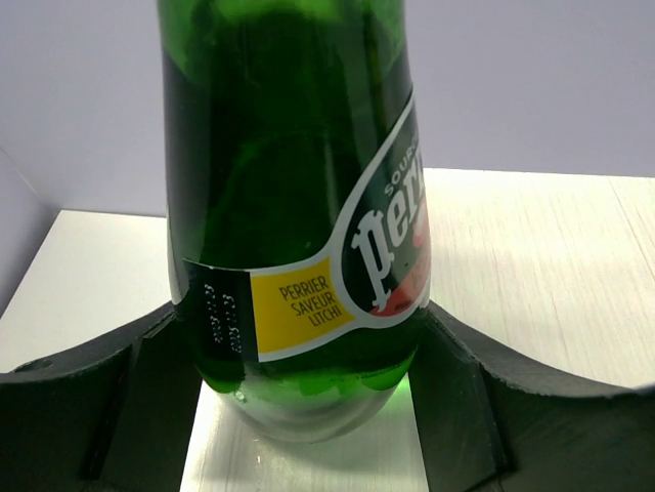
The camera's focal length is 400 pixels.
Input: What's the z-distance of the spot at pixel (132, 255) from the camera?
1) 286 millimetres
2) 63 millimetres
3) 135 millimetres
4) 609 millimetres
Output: 4
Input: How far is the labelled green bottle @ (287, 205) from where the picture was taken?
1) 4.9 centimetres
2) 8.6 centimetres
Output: 2
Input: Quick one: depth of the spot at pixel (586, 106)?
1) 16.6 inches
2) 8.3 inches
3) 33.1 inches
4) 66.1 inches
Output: 1
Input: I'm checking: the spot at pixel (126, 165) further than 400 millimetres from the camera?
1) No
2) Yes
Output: 2
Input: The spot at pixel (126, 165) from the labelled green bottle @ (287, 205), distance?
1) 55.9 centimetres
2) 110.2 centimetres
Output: 1
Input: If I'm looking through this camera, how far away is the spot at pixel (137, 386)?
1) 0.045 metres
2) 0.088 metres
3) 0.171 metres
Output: 2
